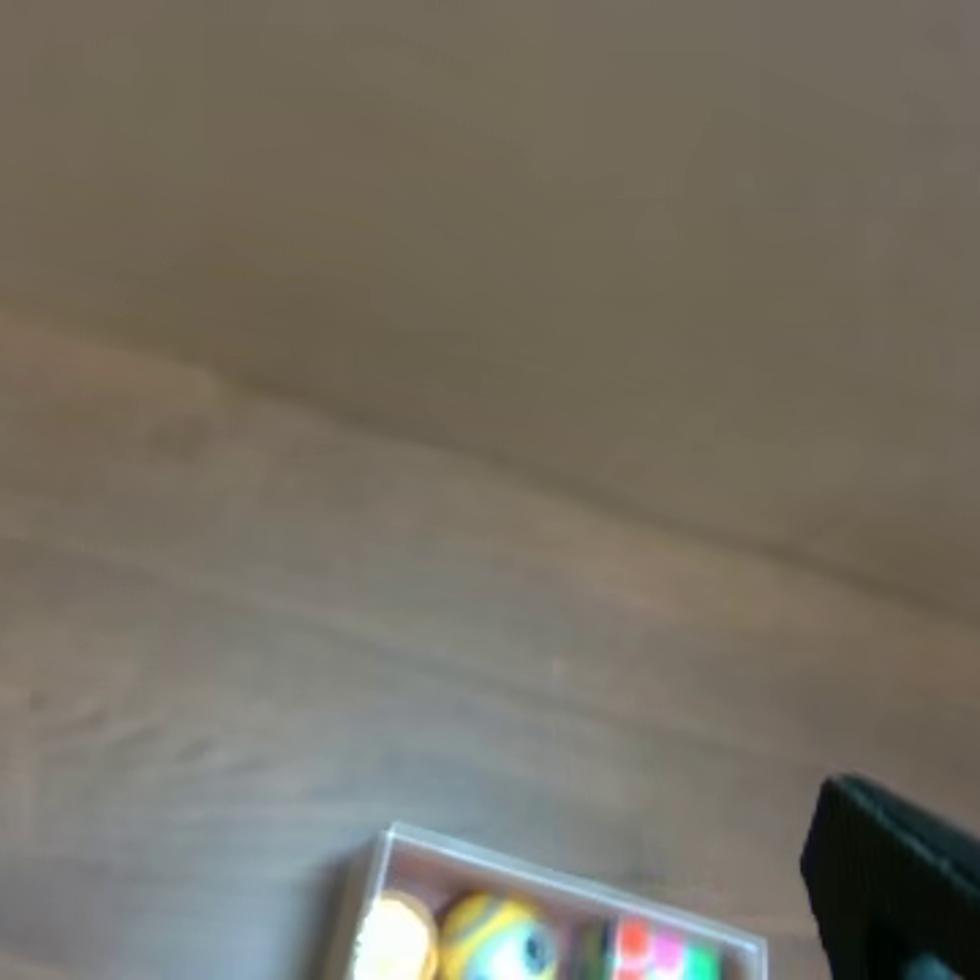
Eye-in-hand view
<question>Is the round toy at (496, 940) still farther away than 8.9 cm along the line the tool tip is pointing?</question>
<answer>Yes</answer>
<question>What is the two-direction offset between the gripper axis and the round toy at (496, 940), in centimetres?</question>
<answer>5.6 cm right, 31.1 cm down</answer>
